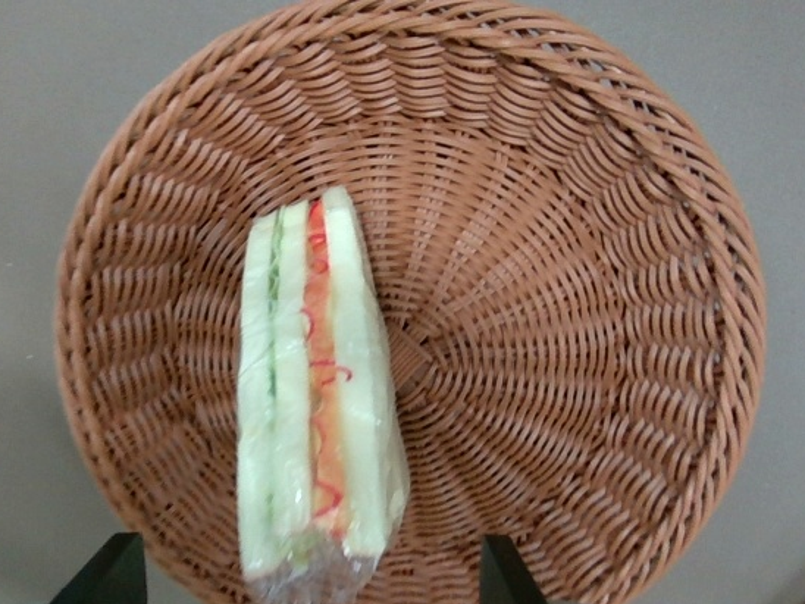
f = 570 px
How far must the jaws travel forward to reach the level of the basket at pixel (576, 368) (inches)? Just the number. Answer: 4.4
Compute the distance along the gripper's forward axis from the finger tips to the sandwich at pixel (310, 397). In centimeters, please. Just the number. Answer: 3.8
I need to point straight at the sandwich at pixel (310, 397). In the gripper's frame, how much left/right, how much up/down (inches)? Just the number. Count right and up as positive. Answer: -0.2, 1.3
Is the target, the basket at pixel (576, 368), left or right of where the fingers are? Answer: right
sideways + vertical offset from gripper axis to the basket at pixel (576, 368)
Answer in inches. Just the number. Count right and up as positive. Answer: 4.5, 1.2
